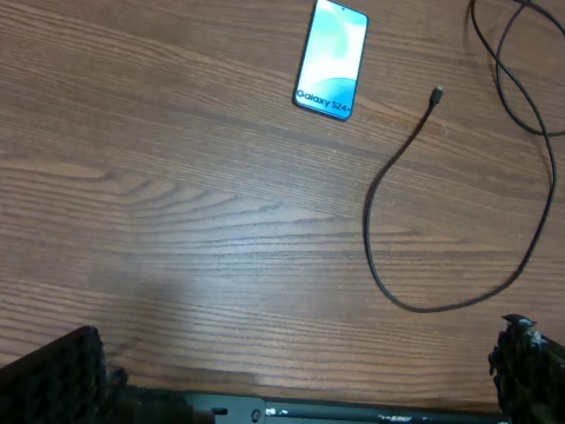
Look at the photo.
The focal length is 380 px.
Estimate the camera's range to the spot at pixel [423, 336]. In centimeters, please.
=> 45.3 centimeters
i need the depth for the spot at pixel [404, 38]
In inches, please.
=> 20.6 inches
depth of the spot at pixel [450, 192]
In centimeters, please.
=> 49.8 centimeters
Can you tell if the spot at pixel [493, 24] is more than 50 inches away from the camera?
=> no
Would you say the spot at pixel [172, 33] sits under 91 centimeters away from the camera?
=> yes
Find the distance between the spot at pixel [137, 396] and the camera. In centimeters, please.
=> 33.6 centimeters
